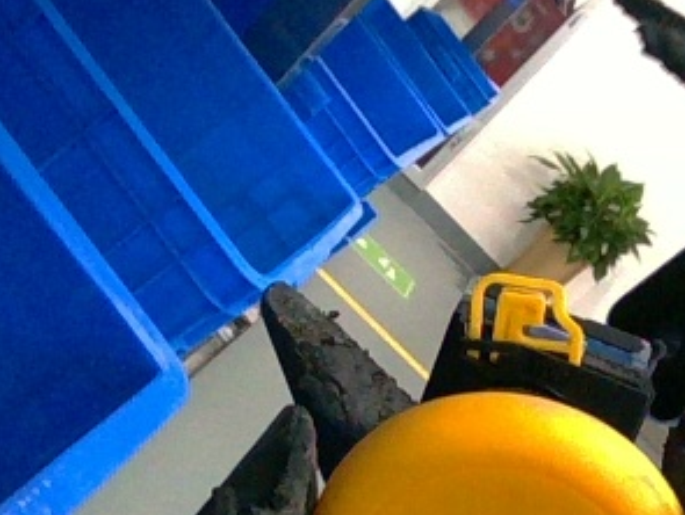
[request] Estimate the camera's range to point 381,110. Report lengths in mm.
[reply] Depth: 1421 millimetres.
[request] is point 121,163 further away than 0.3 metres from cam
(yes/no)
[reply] Yes.
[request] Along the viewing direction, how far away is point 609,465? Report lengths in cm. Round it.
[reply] 8 centimetres, roughly.
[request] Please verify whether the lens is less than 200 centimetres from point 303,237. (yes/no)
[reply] Yes.
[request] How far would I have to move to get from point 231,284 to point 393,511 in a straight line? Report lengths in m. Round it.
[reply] Estimated: 0.46 metres.
